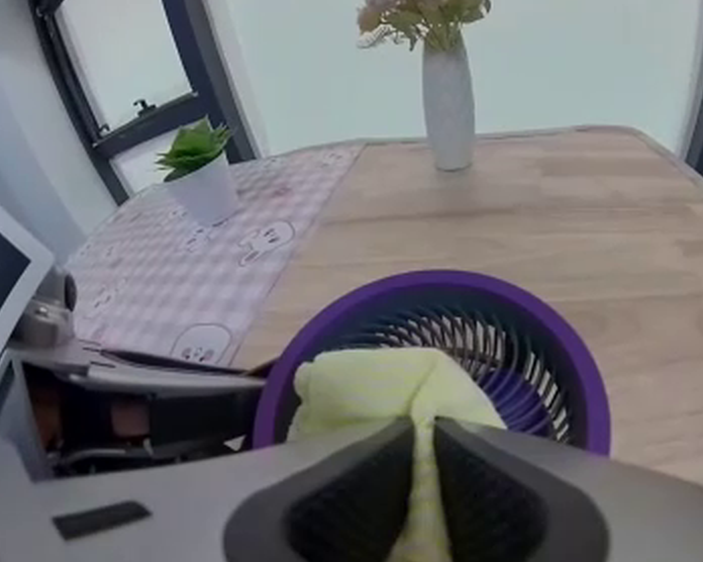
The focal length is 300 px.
**What is the distance between the camera and the yellow cloth at [380, 389], in cm? Roughly is fine. Say it as you would aloud.**
twelve centimetres

**How far back from the lens is point [356, 510], in cm? Roughly is fine. Say it as you would aloud.**
seven centimetres

**Which is closer to the camera if you compare point [302, 265] and point [522, 134]?**
point [302, 265]

**how much behind point [556, 346] is point [645, 35]
In cm, please. Roughly is fine. Say it as you would aloud.**
thirty-five centimetres

**How far into the scene is point [645, 296], counting from the camera, in cm? Roughly is fine. Say it as you would aloud.**
nineteen centimetres

**Tell me the distance from the viewpoint to point [409, 292]. In cm, please. Roughly is fine. Say it as you would aloud.**
seventeen centimetres

